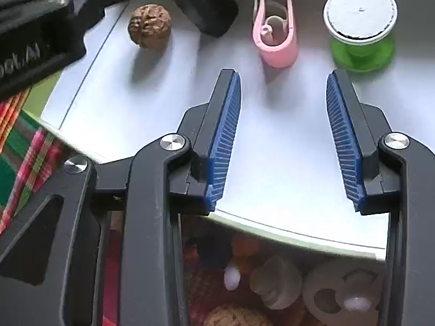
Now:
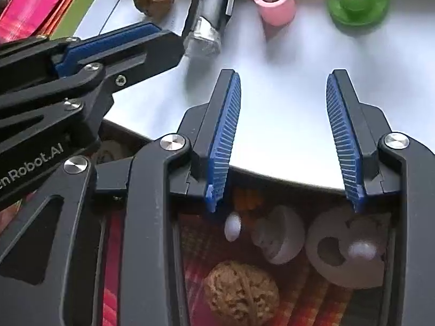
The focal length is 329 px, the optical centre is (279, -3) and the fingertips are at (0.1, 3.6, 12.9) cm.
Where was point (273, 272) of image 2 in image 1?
[271, 316]
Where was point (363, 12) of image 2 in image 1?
[368, 58]
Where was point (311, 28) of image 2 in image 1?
[314, 71]
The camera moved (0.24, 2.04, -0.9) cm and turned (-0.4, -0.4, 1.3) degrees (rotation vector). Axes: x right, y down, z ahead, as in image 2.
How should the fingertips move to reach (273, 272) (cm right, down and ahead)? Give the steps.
Match in image 1: (271, 316)
Lens distortion: too large to triangulate
Estimated depth ≈ 10.4 cm
Right of the camera ≈ -0.3 cm
Down from the camera ≈ 11.8 cm
Offset = (right, down, depth) − fingertips = (-0.3, 11.8, 10.4) − (0.1, 3.6, 12.9) = (-0.4, 8.2, -2.5) cm
Between the fingers? no
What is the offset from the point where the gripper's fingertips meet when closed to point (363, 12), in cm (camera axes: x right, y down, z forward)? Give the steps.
Match in image 1: (368, 58)
Lens distortion: small
Without the rotation = (368, 58) rotated by (0.4, 0.4, -1.3) degrees = (372, 54)
Disparity in y = 54 − 12 = 42 px
Pixels from centre = 54 − (-3) = 57 px
Depth = (focal length × move down − pixels from centre × move ahead) / disparity = (329 × 2.04 − 57 × (-0.9)) / 42 = (671.16 − (-51.3)) / 42 = 722.46 / 42 = 17.2 cm
Right of the camera = (x − centre x) × depth / focal length = (363 − 279) × 17.2 / 329 = 4.4 cm
Down from the camera = (y − centre y) × depth / focal length = (12 − (-3)) × 17.2 / 329 = 0.8 cm
Offset = (right, down, depth) − fingertips = (4.4, 0.8, 17.2) − (0.1, 3.6, 12.9) = (4.3, -2.8, 4.3) cm
Between the fingers? no
